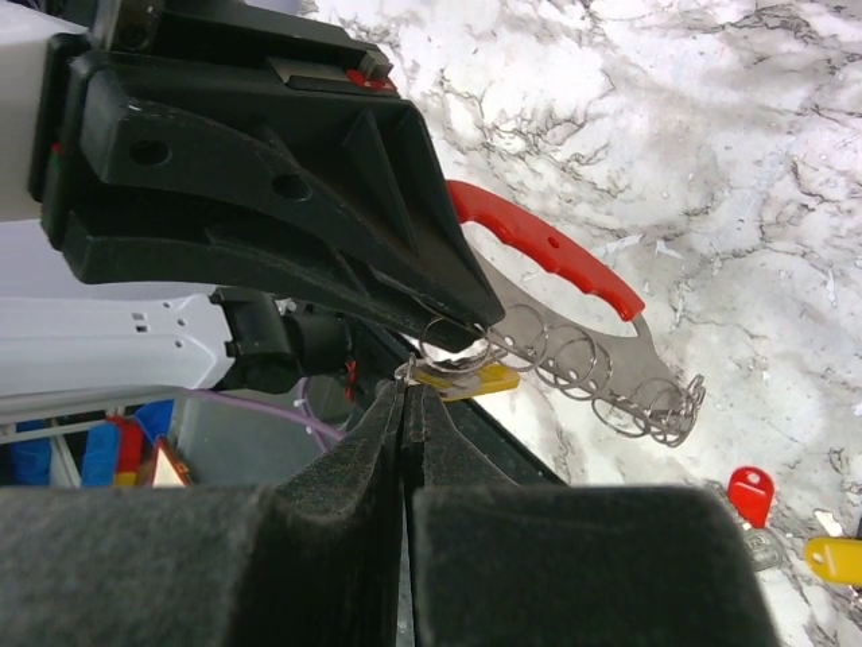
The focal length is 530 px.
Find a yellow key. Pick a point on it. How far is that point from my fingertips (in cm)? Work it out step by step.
Where the fingertips would meet: pixel (409, 391), depth: about 14.9 cm
Yellow key: pixel (833, 558), depth: about 26.9 cm
Forward = object depth - fingertip depth = 26.9 - 14.9 = 12.0 cm
Right of the fingertips: about 21.2 cm
Down from the fingertips: about 10.1 cm
Straight-line distance = sqrt(forward^2 + right^2 + down^2) = sqrt(12.0^2 + 21.2^2 + 10.1^2) = 26.4 cm
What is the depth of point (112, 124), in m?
0.104
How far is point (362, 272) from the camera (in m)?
0.168
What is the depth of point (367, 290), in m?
0.167
